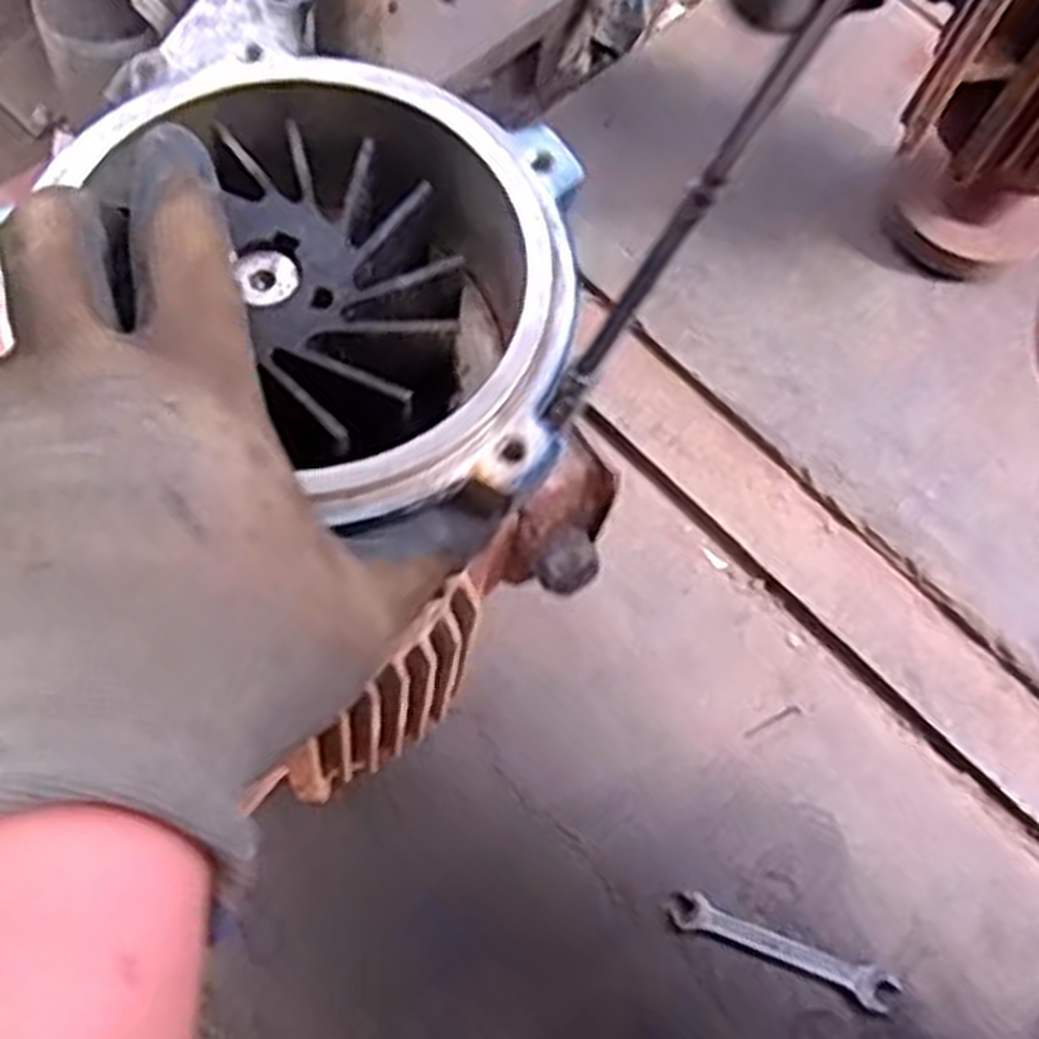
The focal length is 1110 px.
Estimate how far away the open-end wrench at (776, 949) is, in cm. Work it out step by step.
Edge pixels: (672, 897), (897, 992)
Actual span across the line of sight ≈ 14.3 cm
Apparent span = √((897 - 672)² + (992 - 897)²) = 244 px
Depth = focal length · actual span / apparent span = 1110 · 14.3 / 244 = 65.1 cm
